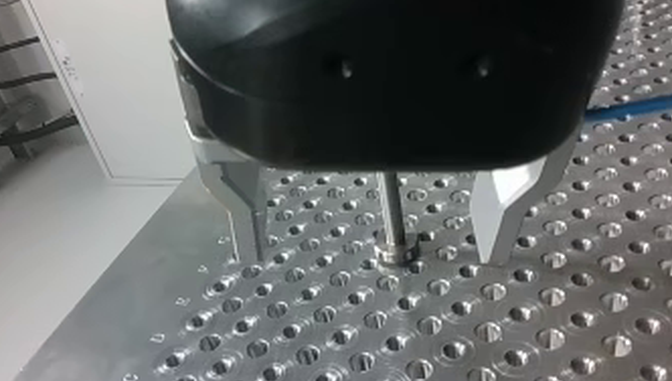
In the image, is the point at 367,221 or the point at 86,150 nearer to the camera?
the point at 367,221

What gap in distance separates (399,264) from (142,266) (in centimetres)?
11.8

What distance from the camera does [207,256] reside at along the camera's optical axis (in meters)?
0.28

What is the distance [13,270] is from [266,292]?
4.981 feet

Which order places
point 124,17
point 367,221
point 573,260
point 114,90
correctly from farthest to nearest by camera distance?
1. point 114,90
2. point 124,17
3. point 367,221
4. point 573,260

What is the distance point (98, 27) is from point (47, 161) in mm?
717

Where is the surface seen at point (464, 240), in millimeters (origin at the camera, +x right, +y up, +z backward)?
(53, -21, -256)

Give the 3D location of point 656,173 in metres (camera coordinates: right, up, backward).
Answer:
(0.140, 0.007, -0.274)

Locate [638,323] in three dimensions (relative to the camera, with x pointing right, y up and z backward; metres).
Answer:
(0.101, -0.044, -0.207)

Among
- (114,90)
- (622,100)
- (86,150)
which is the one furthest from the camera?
(86,150)

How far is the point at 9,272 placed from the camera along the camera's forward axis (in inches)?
60.47

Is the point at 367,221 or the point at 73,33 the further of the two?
the point at 73,33

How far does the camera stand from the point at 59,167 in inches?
76.92

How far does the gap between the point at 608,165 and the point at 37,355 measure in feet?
0.84

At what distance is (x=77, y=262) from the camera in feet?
5.00

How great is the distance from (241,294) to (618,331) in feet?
0.46

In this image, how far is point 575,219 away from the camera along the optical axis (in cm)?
25.5

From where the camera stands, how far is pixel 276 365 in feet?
0.71

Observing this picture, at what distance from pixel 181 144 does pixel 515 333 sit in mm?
1520

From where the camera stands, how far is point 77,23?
1.47 meters

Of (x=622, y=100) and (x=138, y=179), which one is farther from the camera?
(x=138, y=179)

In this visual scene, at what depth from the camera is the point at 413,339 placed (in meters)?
0.22

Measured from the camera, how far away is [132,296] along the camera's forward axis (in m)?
0.26
